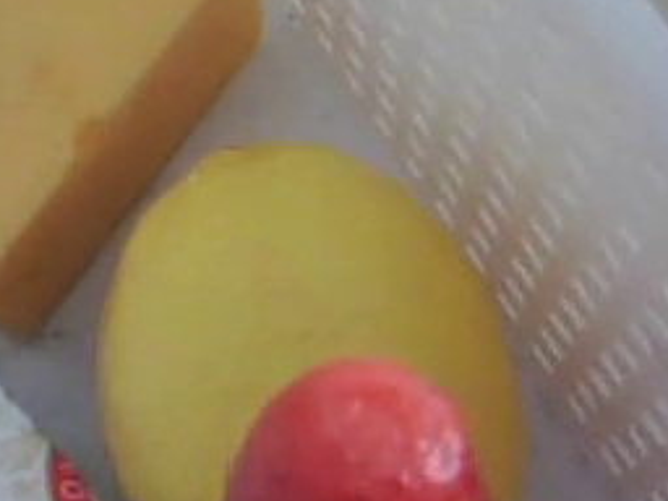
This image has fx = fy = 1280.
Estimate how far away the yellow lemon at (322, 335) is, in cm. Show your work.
True size ≈ 5.1 cm
Edges: (100, 347), (501, 326)
Size in the image = √((501 - 100)² + (347 - 326)²) = 402 px
Depth = focal length × true size / size in the image = 1280 × 5.1 / 402 = 16.2 cm
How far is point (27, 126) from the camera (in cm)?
18.3
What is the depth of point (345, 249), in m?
0.160
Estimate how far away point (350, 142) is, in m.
0.217
